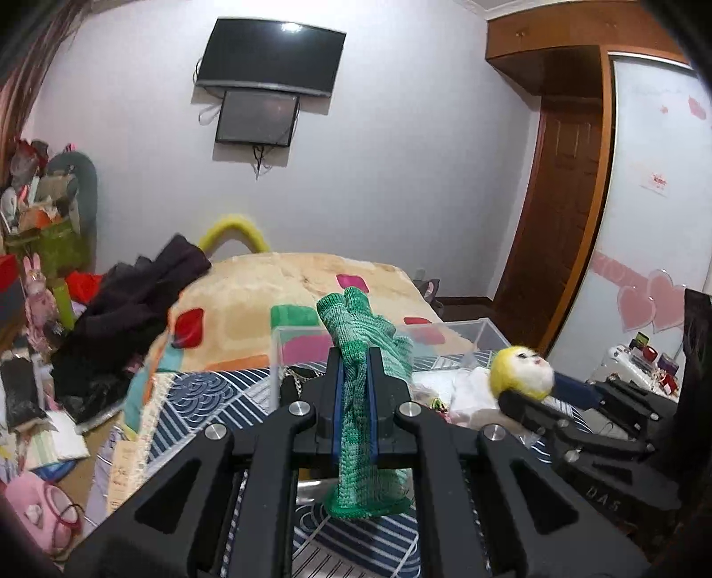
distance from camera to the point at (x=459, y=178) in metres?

1.71 metres

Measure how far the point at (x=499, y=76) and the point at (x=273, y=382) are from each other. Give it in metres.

2.41 metres

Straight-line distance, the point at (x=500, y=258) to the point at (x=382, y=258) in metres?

1.17 metres

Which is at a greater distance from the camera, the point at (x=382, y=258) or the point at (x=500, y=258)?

The point at (x=500, y=258)

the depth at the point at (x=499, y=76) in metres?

1.43 metres

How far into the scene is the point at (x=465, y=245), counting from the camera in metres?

2.00 metres

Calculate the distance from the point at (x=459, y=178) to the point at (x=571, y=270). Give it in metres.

1.05 metres

